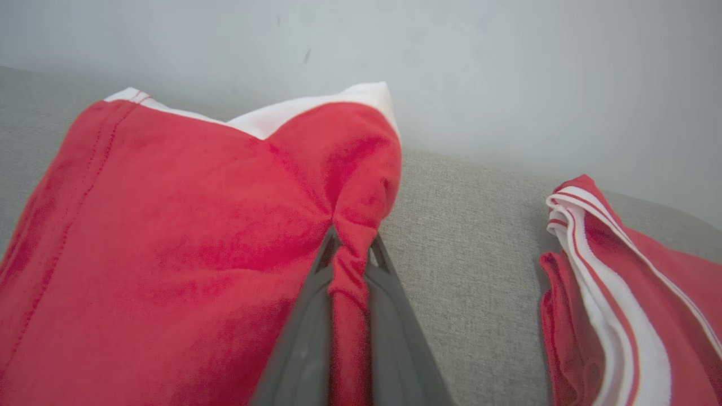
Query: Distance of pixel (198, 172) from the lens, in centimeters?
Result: 14.4 cm
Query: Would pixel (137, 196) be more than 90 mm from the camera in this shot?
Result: yes
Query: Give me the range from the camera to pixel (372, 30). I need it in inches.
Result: 11.9 in
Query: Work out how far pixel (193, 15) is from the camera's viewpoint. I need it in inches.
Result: 13.2 in
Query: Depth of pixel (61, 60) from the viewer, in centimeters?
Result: 42.7 cm
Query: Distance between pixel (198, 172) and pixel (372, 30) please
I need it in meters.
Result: 0.264 m
